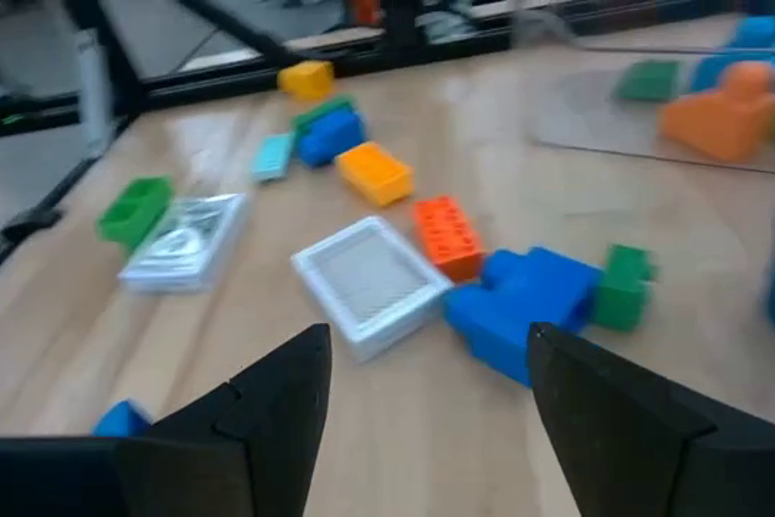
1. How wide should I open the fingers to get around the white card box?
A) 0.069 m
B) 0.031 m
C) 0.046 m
A) 0.069 m
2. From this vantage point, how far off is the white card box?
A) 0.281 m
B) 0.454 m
A) 0.281 m
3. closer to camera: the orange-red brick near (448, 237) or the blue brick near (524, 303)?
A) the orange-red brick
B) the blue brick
B) the blue brick
